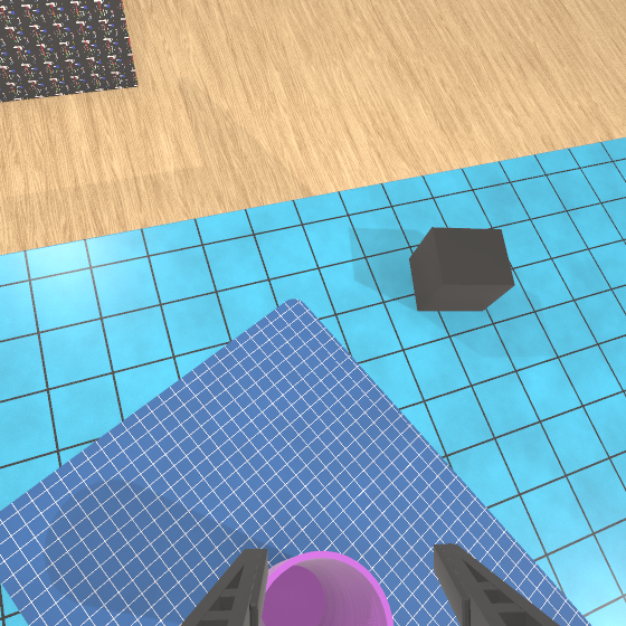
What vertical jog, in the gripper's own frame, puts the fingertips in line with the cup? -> Down: 4.3 inches
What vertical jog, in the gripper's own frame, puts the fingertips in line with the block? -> Up: 4.1 inches
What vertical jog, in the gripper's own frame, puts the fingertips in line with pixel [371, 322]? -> Up: 2.6 inches
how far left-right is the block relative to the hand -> Right: 4.0 inches
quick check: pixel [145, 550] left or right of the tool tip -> Left
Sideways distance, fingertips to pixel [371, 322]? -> Right: 1.5 inches
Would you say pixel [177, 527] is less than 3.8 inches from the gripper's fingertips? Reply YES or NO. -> NO
